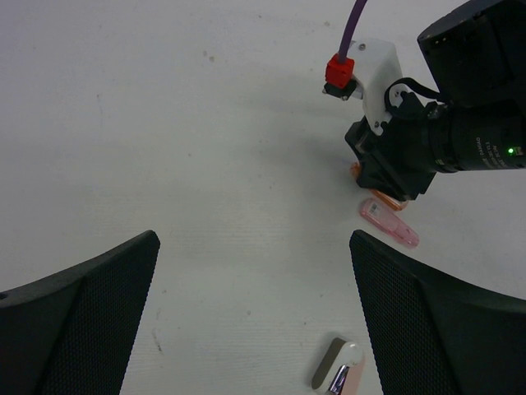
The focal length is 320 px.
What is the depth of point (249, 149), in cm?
38.9
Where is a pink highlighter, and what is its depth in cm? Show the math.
Location: (376, 213)
Edges: (362, 203), (418, 242)
Size in the image = sqrt((418 - 362)**2 + (242 - 203)**2) = 68 px
True size ~ 8.6 cm
Depth = focal length * true size / size in the image = 320 * 8.6 / 68 = 40.5 cm
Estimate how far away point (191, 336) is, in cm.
33.0
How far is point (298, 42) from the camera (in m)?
0.439
